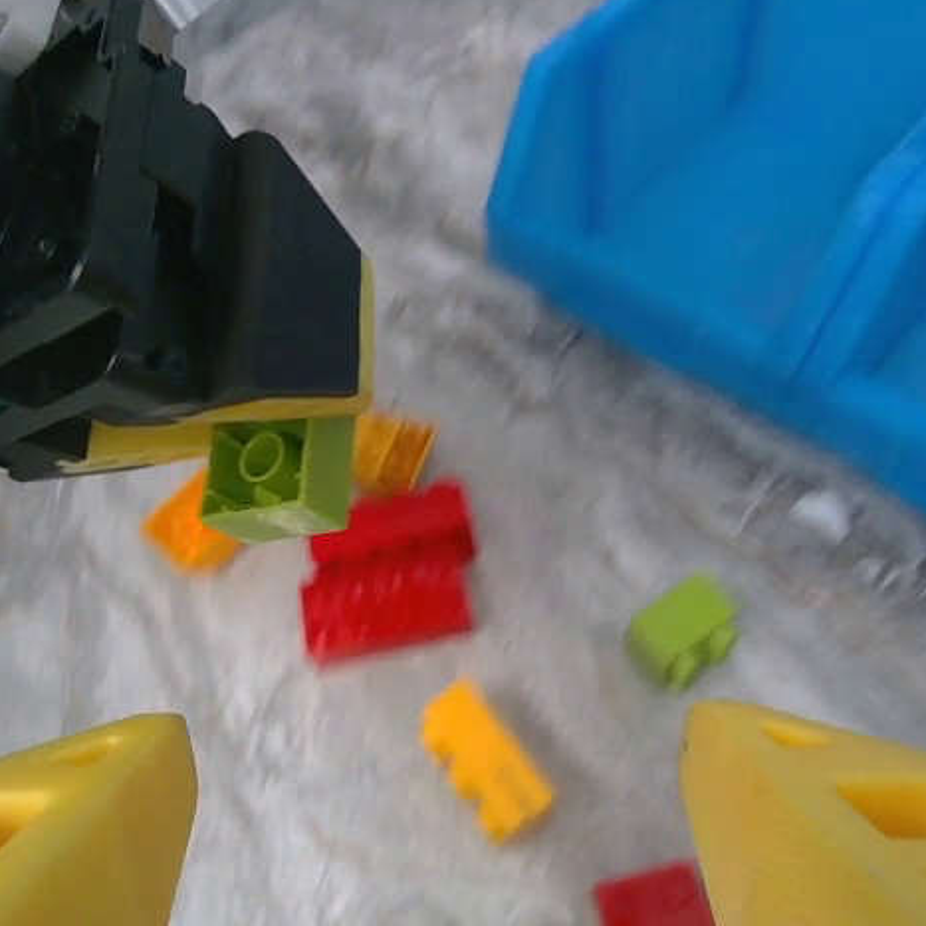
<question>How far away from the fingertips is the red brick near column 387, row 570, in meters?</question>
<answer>0.203 meters</answer>
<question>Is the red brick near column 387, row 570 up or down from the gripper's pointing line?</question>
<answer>down</answer>
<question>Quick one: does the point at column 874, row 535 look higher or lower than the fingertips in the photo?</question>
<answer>higher</answer>
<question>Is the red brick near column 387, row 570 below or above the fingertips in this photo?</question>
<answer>above</answer>
